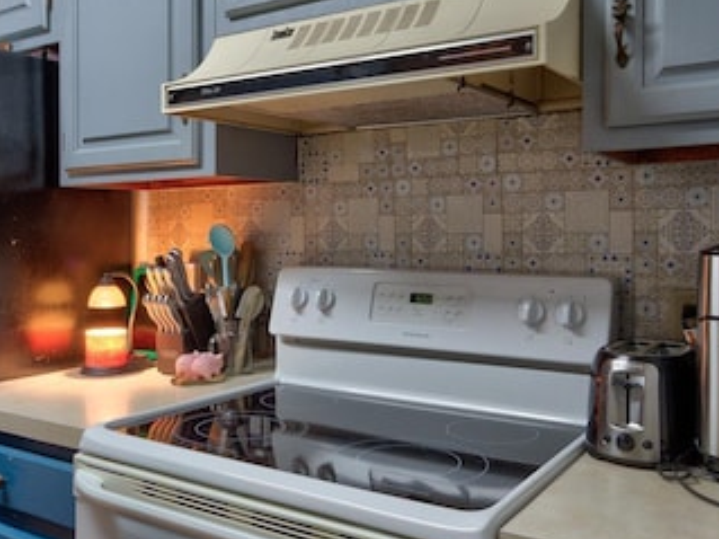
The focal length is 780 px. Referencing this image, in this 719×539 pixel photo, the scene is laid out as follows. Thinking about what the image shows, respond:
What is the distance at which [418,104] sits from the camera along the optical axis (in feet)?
5.11

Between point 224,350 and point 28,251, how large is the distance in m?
0.54

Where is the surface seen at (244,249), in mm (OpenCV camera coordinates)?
(-296, -49, 1991)

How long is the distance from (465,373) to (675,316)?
395 millimetres

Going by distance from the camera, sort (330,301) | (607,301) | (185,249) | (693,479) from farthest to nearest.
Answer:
1. (185,249)
2. (330,301)
3. (607,301)
4. (693,479)

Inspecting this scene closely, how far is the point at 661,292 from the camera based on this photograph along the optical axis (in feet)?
4.84

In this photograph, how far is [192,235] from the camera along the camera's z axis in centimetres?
210

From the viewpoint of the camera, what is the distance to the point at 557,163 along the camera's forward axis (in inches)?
62.6

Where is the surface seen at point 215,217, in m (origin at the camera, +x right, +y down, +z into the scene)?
(-0.39, -0.13, 2.07)

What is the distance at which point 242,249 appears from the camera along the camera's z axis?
1.99 m

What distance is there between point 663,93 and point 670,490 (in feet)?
1.87

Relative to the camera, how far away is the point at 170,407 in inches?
59.4

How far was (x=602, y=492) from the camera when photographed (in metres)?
1.05

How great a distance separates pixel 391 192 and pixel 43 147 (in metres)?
0.87

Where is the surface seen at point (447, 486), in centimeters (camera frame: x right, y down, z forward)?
(12, 30, 107)

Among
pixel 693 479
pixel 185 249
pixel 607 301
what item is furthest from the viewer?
pixel 185 249

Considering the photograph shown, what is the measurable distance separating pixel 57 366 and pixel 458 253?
104 cm

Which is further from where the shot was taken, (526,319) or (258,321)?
(258,321)

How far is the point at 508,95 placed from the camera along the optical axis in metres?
1.44

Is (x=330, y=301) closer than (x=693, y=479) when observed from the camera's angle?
No

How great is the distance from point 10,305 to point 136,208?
496mm

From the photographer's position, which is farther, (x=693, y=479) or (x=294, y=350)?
(x=294, y=350)

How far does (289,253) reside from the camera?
1.95 metres
